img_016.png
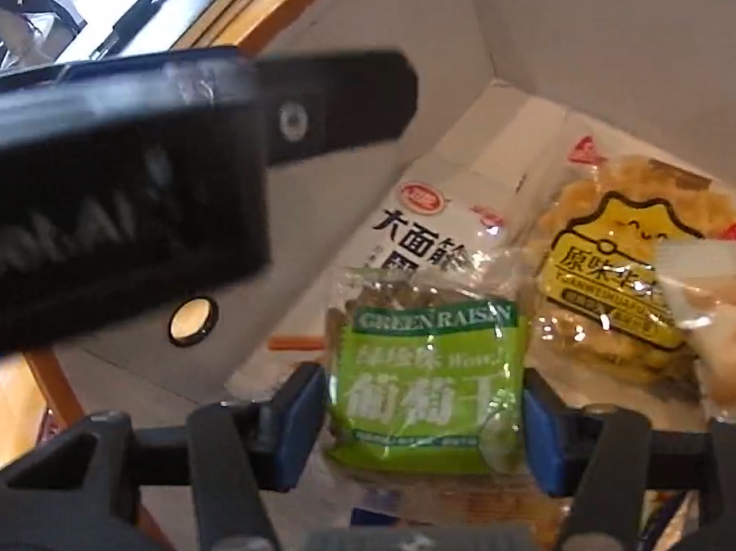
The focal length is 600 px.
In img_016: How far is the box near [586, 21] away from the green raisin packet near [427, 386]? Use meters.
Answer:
0.151 m.
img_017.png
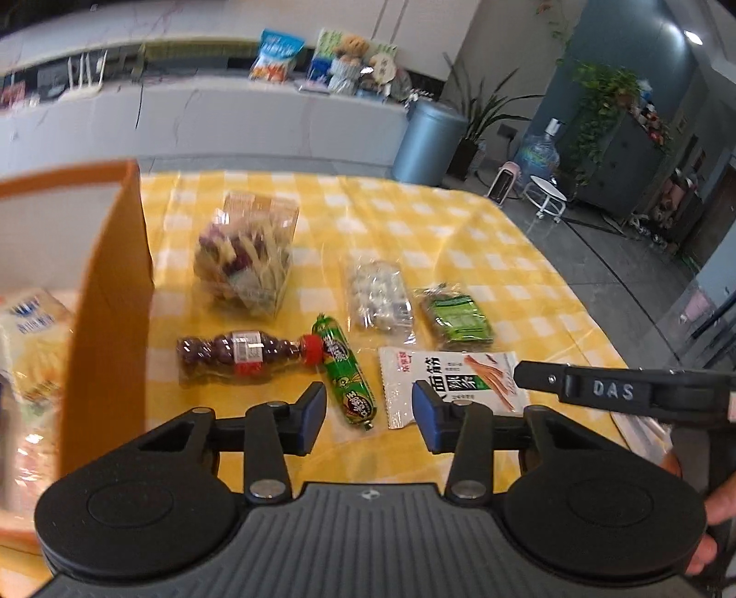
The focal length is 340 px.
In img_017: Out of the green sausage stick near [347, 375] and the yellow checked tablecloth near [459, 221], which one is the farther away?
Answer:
The yellow checked tablecloth.
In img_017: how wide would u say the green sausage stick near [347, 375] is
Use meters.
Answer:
0.022 m.
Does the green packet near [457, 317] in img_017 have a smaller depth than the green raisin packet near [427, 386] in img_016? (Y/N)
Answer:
N.
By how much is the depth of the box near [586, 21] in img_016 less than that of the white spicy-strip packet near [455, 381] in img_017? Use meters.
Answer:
0.051 m.
